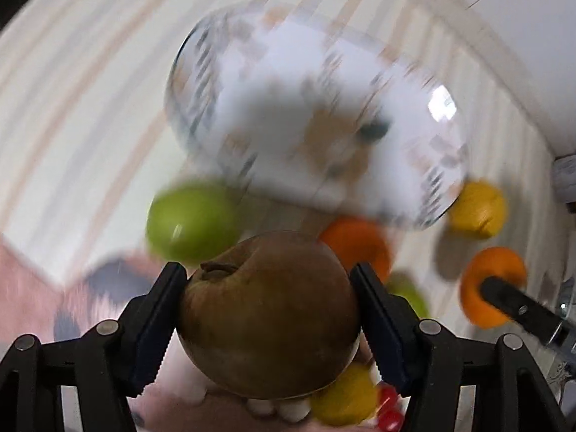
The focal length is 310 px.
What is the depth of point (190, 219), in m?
0.177
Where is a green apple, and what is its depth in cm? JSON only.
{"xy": [191, 223], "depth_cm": 17.7}
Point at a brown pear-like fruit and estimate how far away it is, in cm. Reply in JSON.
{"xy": [268, 315], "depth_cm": 7.8}
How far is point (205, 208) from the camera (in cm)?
18.3
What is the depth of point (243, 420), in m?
0.206
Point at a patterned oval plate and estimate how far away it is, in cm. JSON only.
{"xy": [304, 111], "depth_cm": 24.9}
